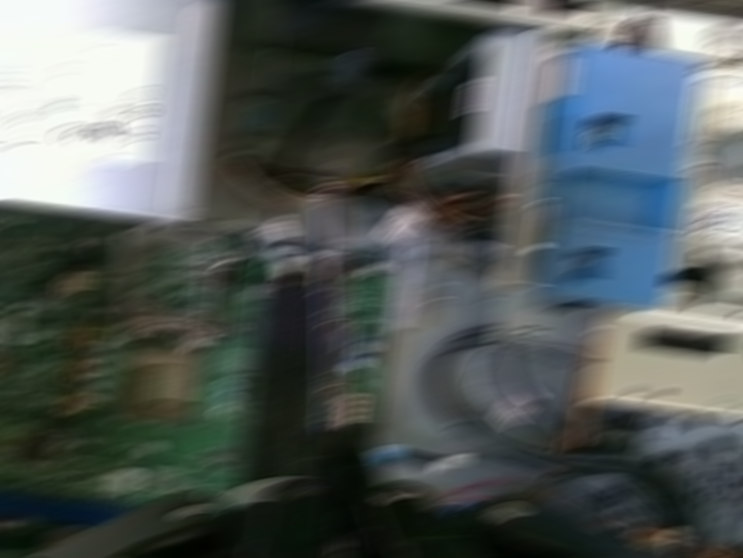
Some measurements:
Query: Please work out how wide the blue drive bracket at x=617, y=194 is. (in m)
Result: 0.046 m
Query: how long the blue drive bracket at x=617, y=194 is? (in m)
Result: 0.082 m
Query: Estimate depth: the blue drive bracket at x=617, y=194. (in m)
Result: 0.215 m
